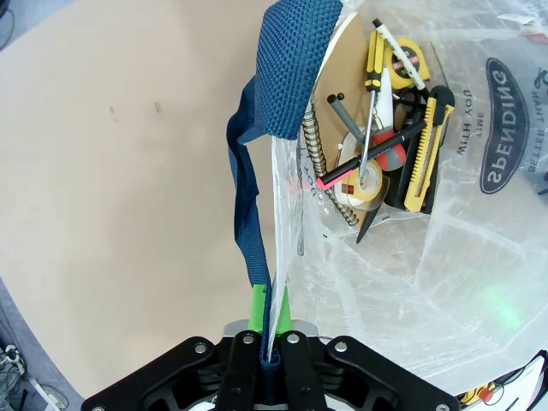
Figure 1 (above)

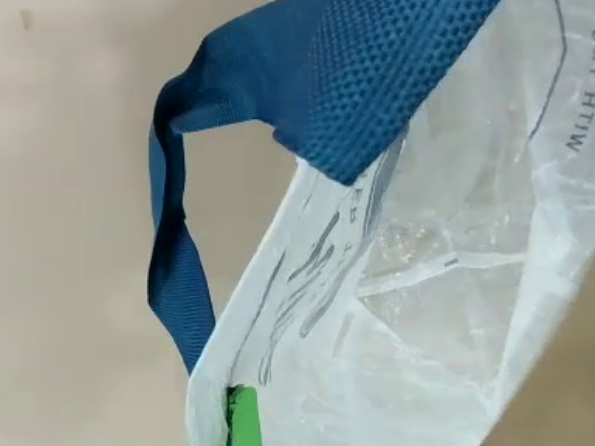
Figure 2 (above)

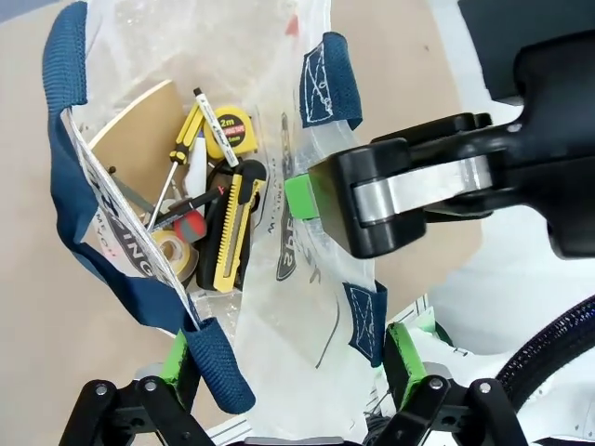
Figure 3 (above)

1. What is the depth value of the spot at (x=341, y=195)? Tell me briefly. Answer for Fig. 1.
12.5 inches or so.
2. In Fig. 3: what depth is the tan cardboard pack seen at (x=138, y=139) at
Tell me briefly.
Maybe 12.2 inches.
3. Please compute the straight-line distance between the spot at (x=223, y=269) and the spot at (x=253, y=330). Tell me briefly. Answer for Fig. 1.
Around 11.1 inches, point to point.
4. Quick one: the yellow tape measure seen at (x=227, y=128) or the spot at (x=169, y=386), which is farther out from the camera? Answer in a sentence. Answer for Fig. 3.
The yellow tape measure seen at (x=227, y=128) is more distant.
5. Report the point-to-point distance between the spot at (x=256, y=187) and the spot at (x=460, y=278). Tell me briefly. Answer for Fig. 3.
30.1 inches or so.
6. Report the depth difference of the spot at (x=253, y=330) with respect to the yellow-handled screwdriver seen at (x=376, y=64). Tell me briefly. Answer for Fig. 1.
-6.8 inches, approximately.
